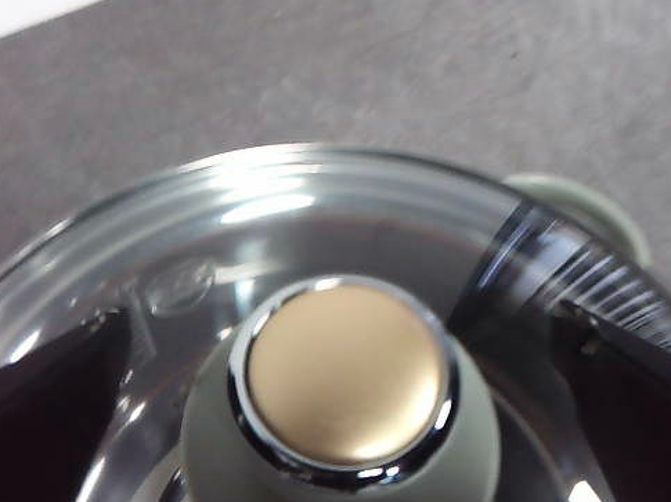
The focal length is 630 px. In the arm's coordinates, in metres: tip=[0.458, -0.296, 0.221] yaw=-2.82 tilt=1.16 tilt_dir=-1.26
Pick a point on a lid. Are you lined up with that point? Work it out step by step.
Lid: pixel (190, 248)
Spot straight below the gripper: (347, 366)
Gap right in the image ≈ -0.052 m
Gap up in the image ≈ 0.074 m
Image right, in the arm's axes = (cos(yaw), sin(yaw)) = (cos(-2.82), sin(-2.82)) = (-0.949, -0.316)
Image up, in the arm's axes = (-sin(yaw), cos(yaw)) = (0.316, -0.949)
Move = gap right × image right + gap up × image up = -0.052 × (-0.949, -0.316) + 0.074 × (0.316, -0.949) = (0.073, -0.054) m
Goal = tip + move = (0.458, -0.296) + (0.073, -0.054) = (0.531, -0.350) m
Distance to move = √(0.073² + (-0.054)²) = 0.091 m
Lined up (within 0.02 m)? 0.091 ≥ 0.02, so no
